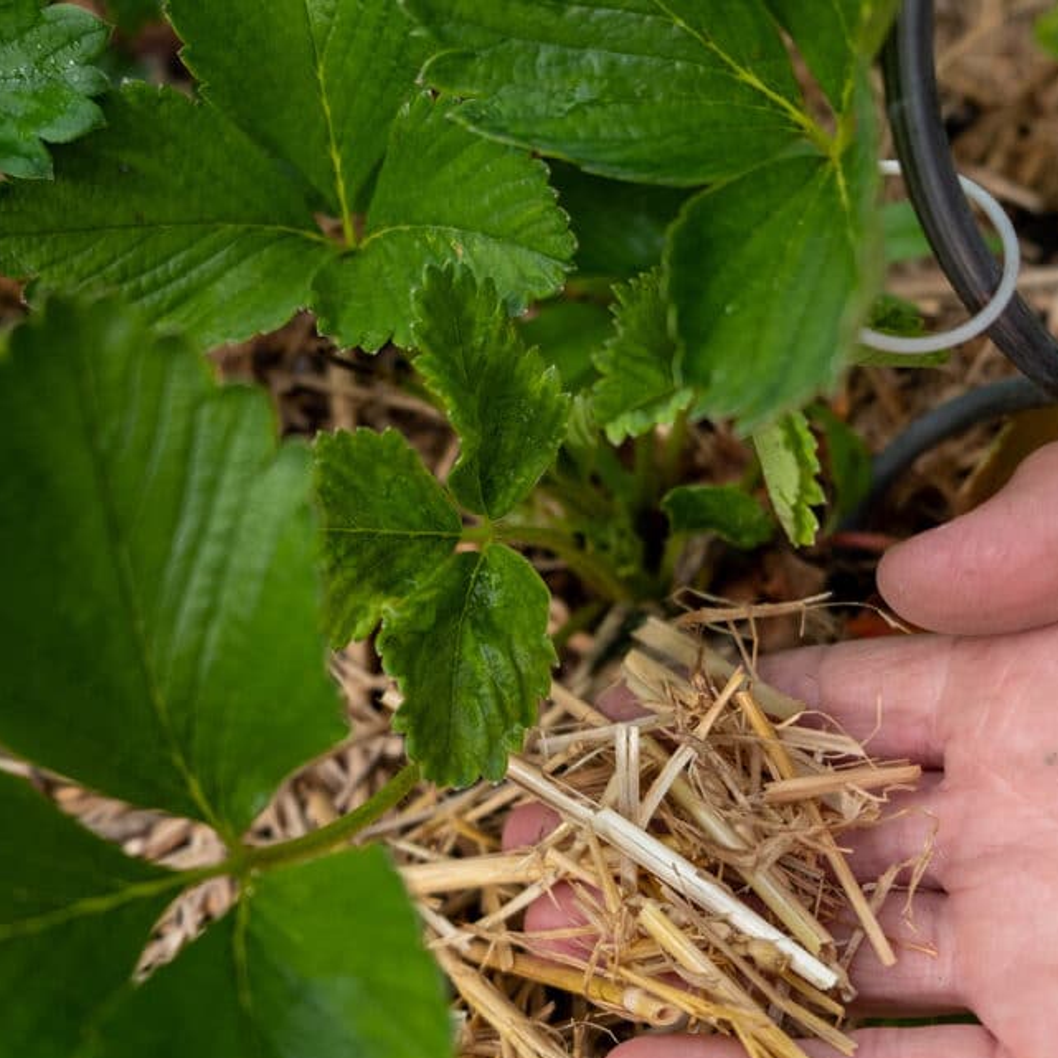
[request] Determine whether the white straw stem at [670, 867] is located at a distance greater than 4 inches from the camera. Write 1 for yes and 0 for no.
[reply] 1
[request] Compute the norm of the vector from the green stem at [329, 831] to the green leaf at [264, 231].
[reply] Measured point to point, the green stem at [329, 831] and the green leaf at [264, 231] are 3.3 inches apart.
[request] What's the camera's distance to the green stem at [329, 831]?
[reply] Judging by eye, the green stem at [329, 831] is 9.7 inches from the camera.
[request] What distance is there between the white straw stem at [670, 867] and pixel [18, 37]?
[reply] As the crow flies, the white straw stem at [670, 867] to pixel [18, 37] is 5.5 inches.
